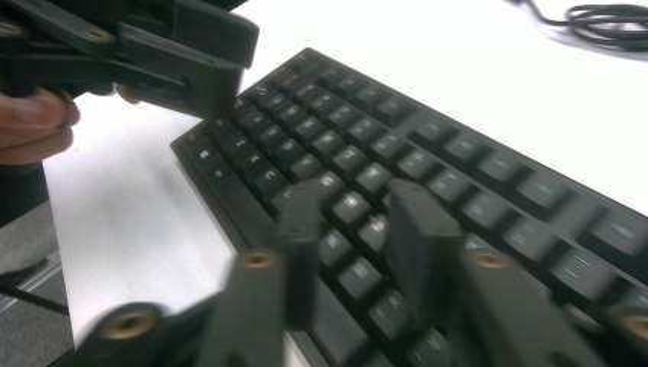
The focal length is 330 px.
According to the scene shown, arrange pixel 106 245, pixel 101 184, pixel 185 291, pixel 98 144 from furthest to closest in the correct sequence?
pixel 98 144, pixel 101 184, pixel 106 245, pixel 185 291

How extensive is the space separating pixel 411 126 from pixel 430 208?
10.0 centimetres

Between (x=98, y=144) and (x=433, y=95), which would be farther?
(x=98, y=144)

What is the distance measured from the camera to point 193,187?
0.22 meters

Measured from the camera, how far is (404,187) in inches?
3.98

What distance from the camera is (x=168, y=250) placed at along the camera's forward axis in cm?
19.4

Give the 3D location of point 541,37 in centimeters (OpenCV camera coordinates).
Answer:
(14.8, -9.9, 22.4)

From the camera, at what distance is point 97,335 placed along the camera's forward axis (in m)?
0.06

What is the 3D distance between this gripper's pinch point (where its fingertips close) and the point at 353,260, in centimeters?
3.6

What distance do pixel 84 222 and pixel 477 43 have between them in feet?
1.00

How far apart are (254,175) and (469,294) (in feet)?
0.46

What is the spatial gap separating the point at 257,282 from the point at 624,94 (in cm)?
22.1

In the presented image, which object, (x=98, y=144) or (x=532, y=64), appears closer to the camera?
(x=532, y=64)

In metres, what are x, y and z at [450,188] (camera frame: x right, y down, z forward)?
(0.055, 0.002, 0.145)

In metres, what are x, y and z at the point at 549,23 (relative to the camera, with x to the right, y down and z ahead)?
(0.151, -0.107, 0.220)

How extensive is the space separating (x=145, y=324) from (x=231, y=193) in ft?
0.42

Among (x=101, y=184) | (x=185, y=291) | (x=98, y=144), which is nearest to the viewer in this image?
(x=185, y=291)

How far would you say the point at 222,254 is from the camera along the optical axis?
182 millimetres

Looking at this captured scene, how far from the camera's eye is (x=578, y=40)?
0.697 ft

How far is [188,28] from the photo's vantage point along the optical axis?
6.59 inches

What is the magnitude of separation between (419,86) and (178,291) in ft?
0.64

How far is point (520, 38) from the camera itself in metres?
0.23

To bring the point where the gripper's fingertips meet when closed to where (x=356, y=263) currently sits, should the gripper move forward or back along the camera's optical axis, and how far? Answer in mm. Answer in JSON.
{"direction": "forward", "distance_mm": 25}

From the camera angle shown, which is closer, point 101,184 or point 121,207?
point 121,207

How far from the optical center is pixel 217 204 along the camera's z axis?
0.607 ft

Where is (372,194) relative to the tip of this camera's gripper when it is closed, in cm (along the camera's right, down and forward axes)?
(1.4, -0.1, 4.3)

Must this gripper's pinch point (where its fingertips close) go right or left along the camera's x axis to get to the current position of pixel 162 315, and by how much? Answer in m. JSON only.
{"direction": "left", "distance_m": 0.038}
